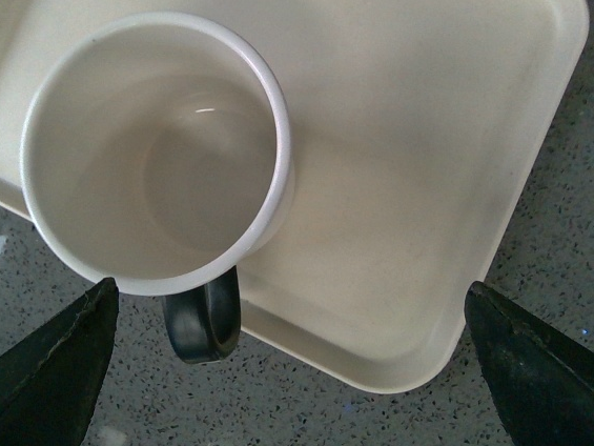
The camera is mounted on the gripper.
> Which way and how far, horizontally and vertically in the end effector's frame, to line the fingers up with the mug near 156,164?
It's 6.3 centimetres left and 2.7 centimetres down.
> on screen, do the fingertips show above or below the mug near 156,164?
In the shot, the fingertips are below the mug near 156,164.
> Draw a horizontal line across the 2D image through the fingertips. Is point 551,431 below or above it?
Point 551,431 appears below the fingertips in the 2D image.
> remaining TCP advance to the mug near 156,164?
12.8 centimetres along the approach axis.
